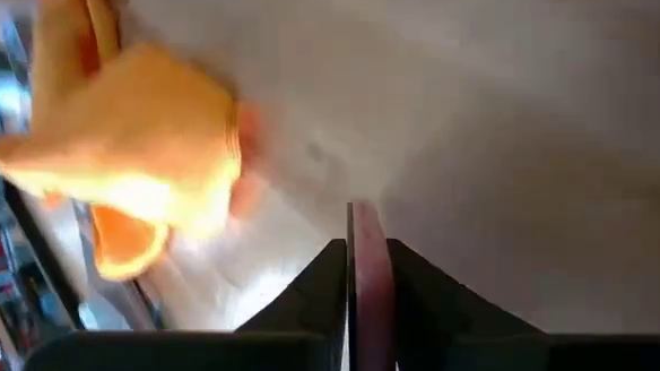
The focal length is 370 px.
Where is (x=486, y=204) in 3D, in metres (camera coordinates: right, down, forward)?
(0.050, 0.006, 0.116)

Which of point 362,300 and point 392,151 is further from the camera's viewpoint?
point 392,151

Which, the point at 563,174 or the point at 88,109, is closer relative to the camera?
the point at 563,174

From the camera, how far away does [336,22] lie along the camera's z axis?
0.14m

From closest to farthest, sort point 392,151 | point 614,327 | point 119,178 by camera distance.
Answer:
point 614,327, point 392,151, point 119,178

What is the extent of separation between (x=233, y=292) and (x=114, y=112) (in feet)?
0.42

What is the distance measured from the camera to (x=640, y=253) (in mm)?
92

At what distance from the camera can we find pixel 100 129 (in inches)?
7.36

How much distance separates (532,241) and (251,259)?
0.15 meters

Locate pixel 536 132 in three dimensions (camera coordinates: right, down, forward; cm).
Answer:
(5.8, -1.5, 10.2)

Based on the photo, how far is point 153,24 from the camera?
0.23 m

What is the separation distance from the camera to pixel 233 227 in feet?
0.72

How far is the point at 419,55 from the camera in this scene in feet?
0.39

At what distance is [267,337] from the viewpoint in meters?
0.04

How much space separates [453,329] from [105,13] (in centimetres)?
29.1

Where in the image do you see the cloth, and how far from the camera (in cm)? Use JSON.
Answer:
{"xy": [140, 144], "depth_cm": 18.2}

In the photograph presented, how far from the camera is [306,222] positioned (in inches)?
6.91

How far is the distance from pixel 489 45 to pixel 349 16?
53mm
